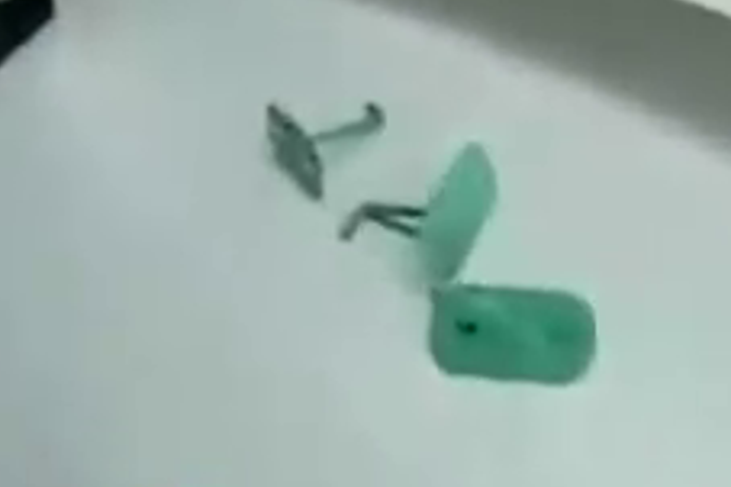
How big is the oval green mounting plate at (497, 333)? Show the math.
Real size ~ 4.4 cm
Edges: (429, 329), (593, 339)
Size in the image = sqrt((593 - 429)**2 + (339 - 329)**2) = 164 px
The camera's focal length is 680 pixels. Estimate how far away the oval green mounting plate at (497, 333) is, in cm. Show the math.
Depth = focal length * real size / size in the image = 680 * 4.4 / 164 = 18.2 cm
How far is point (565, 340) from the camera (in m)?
0.17
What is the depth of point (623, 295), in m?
0.19
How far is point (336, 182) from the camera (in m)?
0.24
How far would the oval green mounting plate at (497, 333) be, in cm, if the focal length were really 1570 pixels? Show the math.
Depth = focal length * real size / size in the image = 1570 * 4.4 / 164 = 42.1 cm
